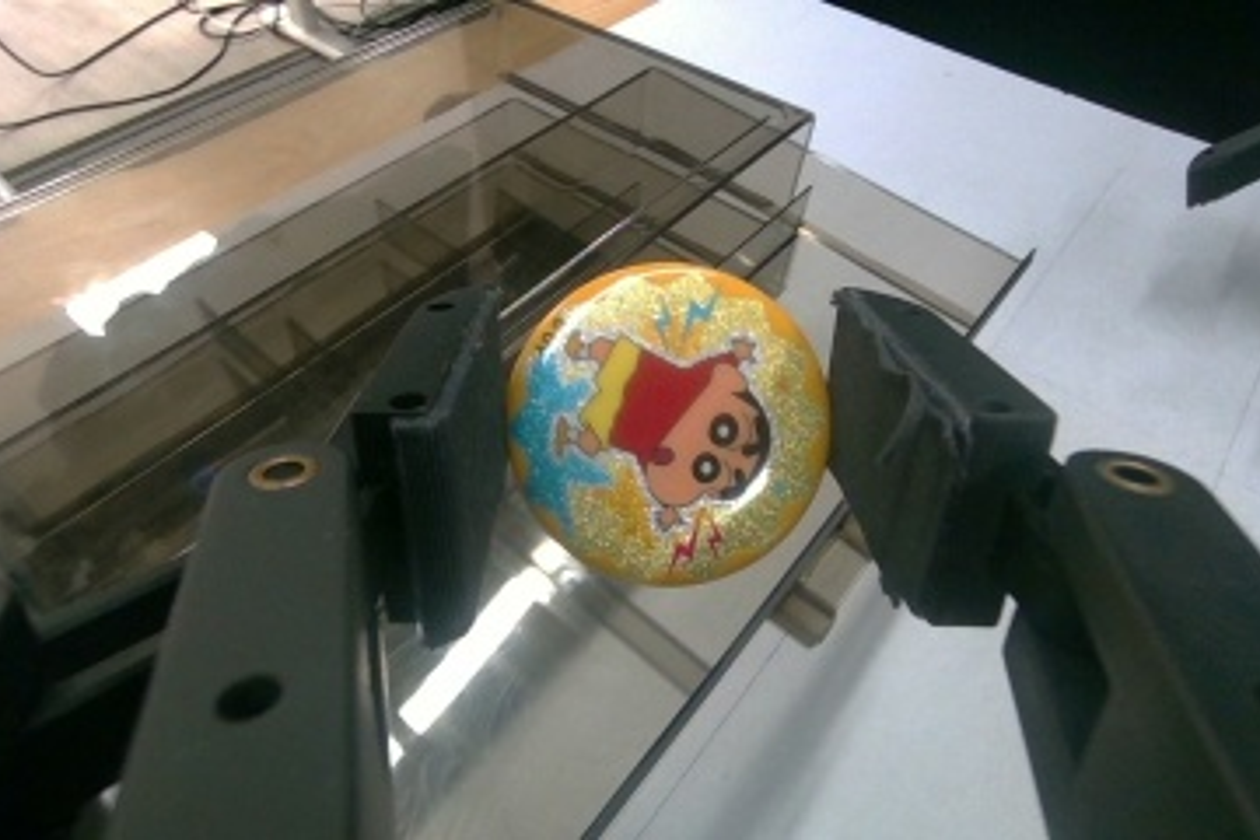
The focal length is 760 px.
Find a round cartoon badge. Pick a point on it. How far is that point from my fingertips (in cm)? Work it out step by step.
Where the fingertips would meet: at (649, 387), depth ≈ 10.8 cm
Round cartoon badge: at (670, 414), depth ≈ 9.5 cm
Forward = object depth - fingertip depth = 9.5 - 10.8 = -1.3 cm
Right of the fingertips ≈ 0.2 cm
Down from the fingertips ≈ 0.4 cm
Straight-line distance = sqrt(forward^2 + right^2 + down^2) = sqrt((-1.3)^2 + 0.2^2 + 0.4^2) = 1.4 cm
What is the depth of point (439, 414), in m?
0.079
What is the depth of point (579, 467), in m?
0.095
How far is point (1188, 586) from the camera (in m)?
0.061
